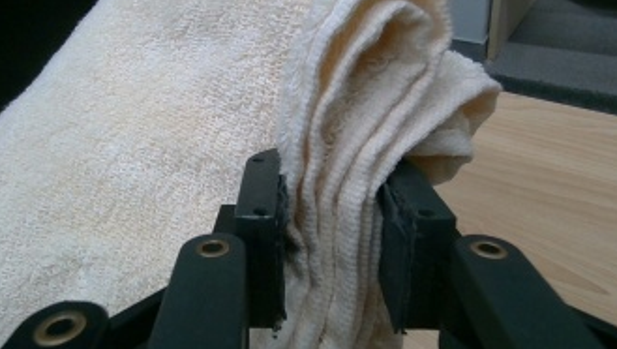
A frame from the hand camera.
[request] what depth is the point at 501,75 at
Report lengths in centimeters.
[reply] It's about 133.5 cm away.
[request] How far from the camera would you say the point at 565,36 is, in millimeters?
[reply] 1413 mm, roughly.
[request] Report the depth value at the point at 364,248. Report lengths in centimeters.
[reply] Maybe 8.6 cm.
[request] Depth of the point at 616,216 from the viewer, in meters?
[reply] Roughly 0.319 m from the viewpoint.
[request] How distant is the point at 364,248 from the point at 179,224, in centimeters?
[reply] 4.3 cm
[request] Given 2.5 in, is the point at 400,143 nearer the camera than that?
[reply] No
